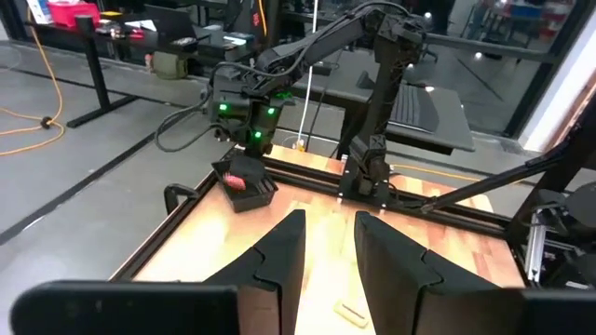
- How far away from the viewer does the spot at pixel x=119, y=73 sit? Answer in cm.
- 372.6 cm
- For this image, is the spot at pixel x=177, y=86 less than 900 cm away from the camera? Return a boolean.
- true
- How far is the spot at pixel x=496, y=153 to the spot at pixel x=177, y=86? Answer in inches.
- 144.5 in
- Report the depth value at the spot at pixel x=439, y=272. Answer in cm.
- 6.3 cm
